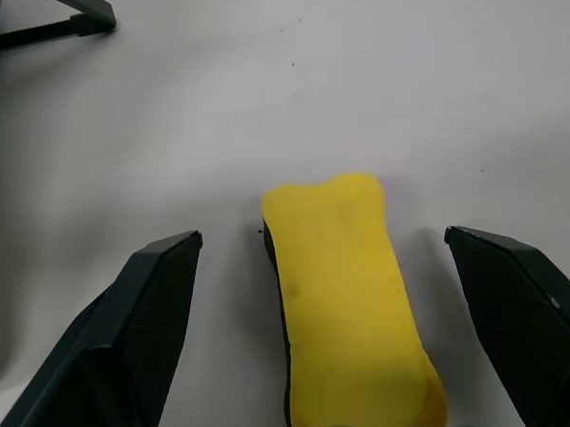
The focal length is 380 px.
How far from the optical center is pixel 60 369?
0.056 m

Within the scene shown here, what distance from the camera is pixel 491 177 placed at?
4.73 inches

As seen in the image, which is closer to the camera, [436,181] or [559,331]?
[559,331]

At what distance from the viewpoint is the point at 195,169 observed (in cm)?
13.1

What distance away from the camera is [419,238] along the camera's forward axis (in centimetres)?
11.3

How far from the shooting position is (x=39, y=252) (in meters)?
0.121

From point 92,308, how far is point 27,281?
0.070 metres

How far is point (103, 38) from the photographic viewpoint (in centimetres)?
18.1

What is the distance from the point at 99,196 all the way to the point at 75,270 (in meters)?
0.027

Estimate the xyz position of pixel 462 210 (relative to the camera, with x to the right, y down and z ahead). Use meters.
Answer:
(0.055, -0.001, 0.116)

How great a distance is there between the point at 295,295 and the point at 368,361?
22 millimetres

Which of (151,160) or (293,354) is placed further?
(151,160)

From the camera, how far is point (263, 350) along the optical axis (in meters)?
0.101

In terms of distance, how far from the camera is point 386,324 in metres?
0.086

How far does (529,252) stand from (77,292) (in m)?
0.119

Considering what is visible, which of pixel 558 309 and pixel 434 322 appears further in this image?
pixel 434 322

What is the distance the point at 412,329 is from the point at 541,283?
0.029 meters

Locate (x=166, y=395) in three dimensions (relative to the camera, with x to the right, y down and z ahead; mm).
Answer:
(-24, 37, 76)

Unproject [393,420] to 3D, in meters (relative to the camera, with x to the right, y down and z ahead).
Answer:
(0.022, 0.042, 0.076)

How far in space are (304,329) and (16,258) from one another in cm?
9.8

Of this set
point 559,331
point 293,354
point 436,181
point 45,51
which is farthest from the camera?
point 45,51

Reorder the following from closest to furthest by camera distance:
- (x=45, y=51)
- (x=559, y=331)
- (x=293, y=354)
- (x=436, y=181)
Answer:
(x=559, y=331) < (x=293, y=354) < (x=436, y=181) < (x=45, y=51)

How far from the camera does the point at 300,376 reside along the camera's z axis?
0.082 m
